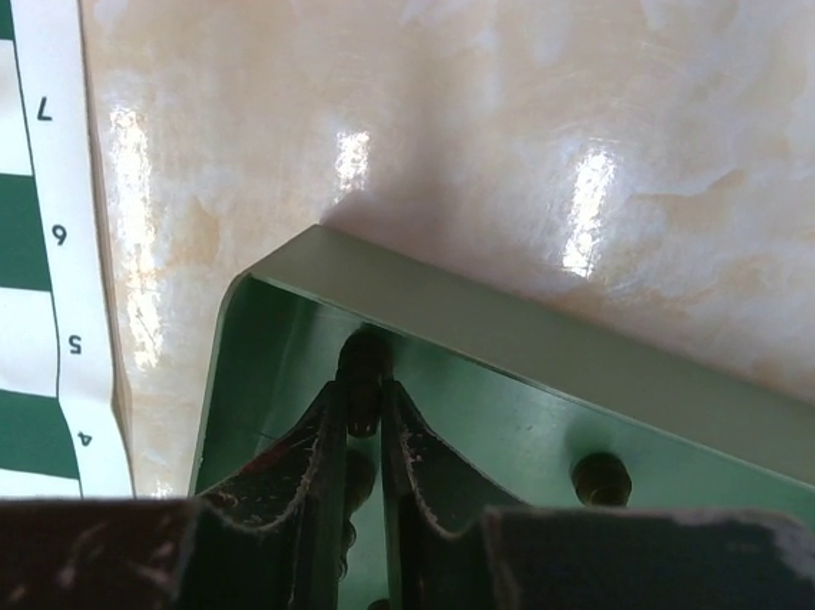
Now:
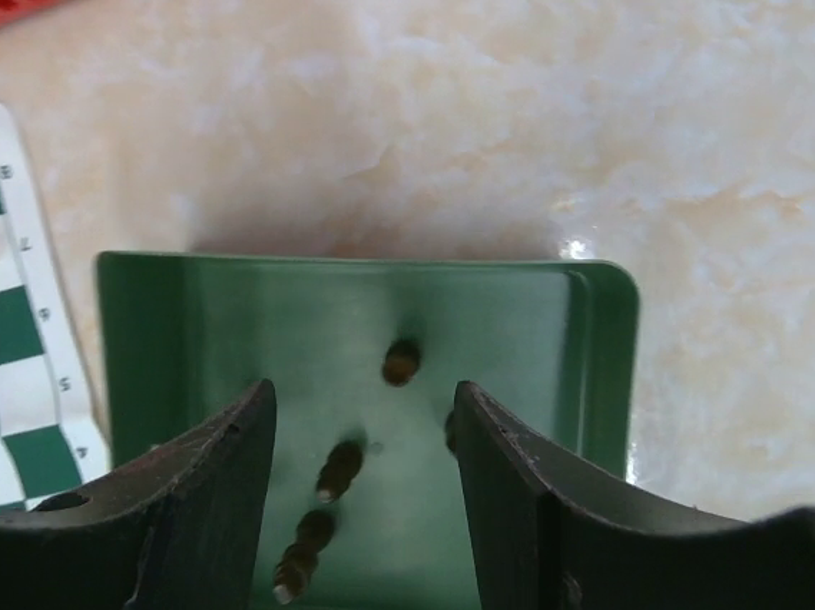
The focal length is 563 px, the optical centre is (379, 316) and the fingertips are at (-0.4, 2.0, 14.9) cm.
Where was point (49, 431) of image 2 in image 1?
[41, 402]
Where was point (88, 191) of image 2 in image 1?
[175, 54]
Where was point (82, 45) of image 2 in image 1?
out of view
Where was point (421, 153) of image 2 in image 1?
[782, 201]
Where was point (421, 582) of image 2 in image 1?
out of view
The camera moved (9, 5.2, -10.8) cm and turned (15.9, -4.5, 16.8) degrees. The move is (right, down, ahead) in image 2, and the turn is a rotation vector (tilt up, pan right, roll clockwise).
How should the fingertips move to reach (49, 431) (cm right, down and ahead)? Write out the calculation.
Same point in image 1: (41, 402)
Lens distortion: small
Corrected for the turn = (41, 402) rotated by (-15.9, 4.5, -16.8) degrees = (130, 662)
Parallax in y = 662 - 431 = 231 px
Pixels from centre = 662 - 316 = 346 px
Depth = (focal length * move down - pixels from centre * move ahead) / parallax = (563 * 5.2 - 346 * (-10.8)) / 231 = (2927.6 - (-3736.8)) / 231 = 6664.4 / 231 = 28.9 cm
Right of the camera: about -17.2 cm
Down from the camera: about 6.0 cm
From the fingertips = (right, down, depth) - fingertips = (-17.2, 6.0, 28.9) - (-0.4, 2.0, 14.9) = (-16.8, 4.0, 14.0) cm
Is that point where the fingertips would close? no
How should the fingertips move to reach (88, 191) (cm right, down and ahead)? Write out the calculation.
Same point in image 1: (175, 54)
Lens distortion: small
Corrected for the turn = (175, 54) rotated by (-15.9, 4.5, -16.8) degrees = (197, 284)
Parallax in x = 197 - 88 = 109 px
Pixels from centre = 197 - 379 = -182 px
Depth = (focal length * move right - pixels from centre * move ahead) / parallax = (563 * 9 - (-182) * (-10.8)) / 109 = (5067 - 1965.6) / 109 = 3101.4 / 109 = 28.5 cm
Right of the camera: about -15.0 cm
Down from the camera: about -6.4 cm
From the fingertips = (right, down, depth) - fingertips = (-15.0, -6.4, 28.5) - (-0.4, 2.0, 14.9) = (-14.6, -8.4, 13.6) cm
Is that point where the fingertips would close? no
